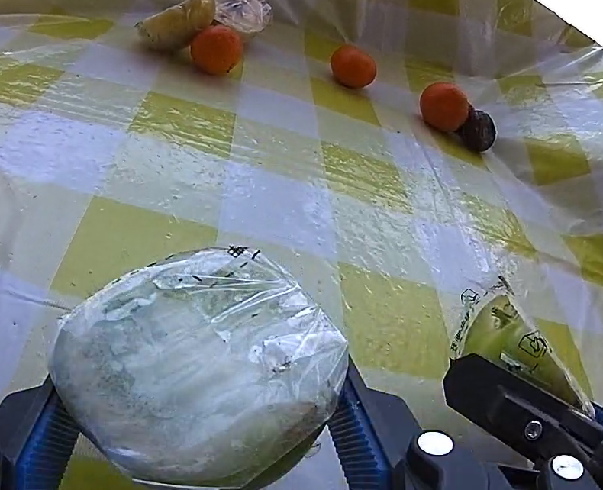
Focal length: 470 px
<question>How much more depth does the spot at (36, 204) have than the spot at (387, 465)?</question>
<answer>about 0.094 m</answer>
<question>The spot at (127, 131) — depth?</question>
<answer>about 0.235 m</answer>
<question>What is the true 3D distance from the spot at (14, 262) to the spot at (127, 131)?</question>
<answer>about 0.110 m</answer>
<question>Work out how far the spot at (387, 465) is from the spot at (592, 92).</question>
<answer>about 0.532 m</answer>
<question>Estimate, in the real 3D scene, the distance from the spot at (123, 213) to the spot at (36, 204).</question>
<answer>about 0.038 m</answer>
